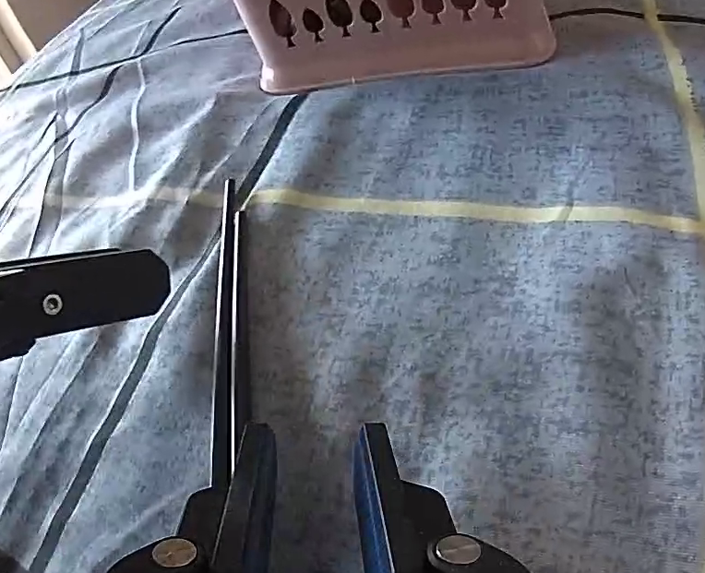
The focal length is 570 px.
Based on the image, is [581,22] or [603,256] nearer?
[603,256]

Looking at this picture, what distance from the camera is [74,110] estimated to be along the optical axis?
1.092 feet

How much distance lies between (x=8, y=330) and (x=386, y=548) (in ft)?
0.302

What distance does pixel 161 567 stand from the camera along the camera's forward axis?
72 millimetres

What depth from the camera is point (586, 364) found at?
0.443ft

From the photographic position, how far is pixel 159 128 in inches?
10.81

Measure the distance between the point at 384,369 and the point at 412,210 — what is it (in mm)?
61

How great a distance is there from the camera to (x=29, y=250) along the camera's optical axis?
0.779ft

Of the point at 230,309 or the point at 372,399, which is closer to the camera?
the point at 372,399

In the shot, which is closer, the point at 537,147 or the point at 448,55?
the point at 537,147

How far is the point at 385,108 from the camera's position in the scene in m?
0.231

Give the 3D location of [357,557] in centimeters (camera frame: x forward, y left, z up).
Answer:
(12.0, -0.2, -6.2)

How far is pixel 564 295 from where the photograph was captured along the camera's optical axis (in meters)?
0.149

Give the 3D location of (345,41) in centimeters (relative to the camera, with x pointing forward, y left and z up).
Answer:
(24.7, 0.2, 11.4)

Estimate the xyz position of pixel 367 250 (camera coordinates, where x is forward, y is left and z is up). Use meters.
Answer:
(0.181, -0.005, 0.011)

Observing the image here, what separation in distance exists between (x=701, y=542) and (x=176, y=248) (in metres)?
0.193

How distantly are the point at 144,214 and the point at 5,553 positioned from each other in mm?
145

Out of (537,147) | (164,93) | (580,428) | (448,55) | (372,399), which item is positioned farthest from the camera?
(164,93)

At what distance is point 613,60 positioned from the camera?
0.709ft

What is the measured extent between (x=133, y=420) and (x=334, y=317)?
6.9 centimetres

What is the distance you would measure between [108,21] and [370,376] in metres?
0.483

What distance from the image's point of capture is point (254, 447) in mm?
108

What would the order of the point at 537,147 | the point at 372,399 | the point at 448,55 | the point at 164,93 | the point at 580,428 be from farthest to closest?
the point at 164,93, the point at 448,55, the point at 537,147, the point at 372,399, the point at 580,428
